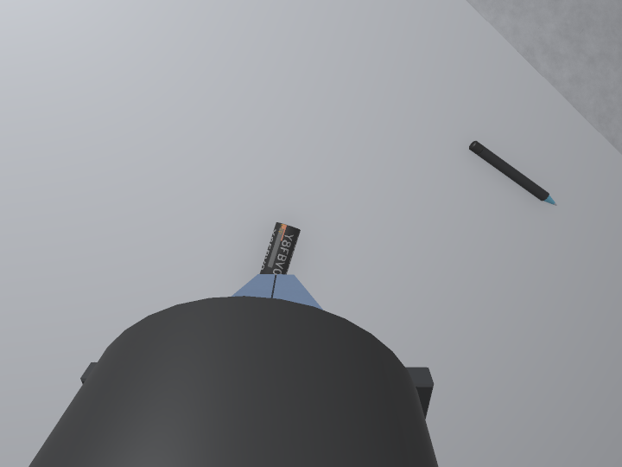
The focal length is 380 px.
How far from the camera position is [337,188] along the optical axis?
0.324m

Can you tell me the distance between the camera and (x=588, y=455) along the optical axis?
14.08 inches

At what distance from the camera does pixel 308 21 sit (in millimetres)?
321

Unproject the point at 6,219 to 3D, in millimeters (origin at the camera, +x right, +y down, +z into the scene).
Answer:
(-231, -11, 285)

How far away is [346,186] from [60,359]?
10.45 inches

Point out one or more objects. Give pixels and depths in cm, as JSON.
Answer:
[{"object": "battery", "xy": [280, 249], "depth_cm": 29.5}, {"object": "pen", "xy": [510, 172], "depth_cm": 33.9}]

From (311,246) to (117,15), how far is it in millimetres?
241

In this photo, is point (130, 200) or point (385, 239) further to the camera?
point (385, 239)

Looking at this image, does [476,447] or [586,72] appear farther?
[586,72]

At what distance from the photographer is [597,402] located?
0.360 m

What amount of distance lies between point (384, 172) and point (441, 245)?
83 millimetres

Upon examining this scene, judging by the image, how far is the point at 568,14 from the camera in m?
1.428

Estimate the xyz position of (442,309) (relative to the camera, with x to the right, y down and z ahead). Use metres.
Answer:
(0.118, 0.068, 0.337)

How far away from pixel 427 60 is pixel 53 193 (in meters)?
0.331

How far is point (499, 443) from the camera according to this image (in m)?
0.344

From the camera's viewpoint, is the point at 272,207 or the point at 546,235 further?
the point at 546,235

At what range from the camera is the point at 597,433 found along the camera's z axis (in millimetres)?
359

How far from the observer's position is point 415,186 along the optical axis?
1.097 feet
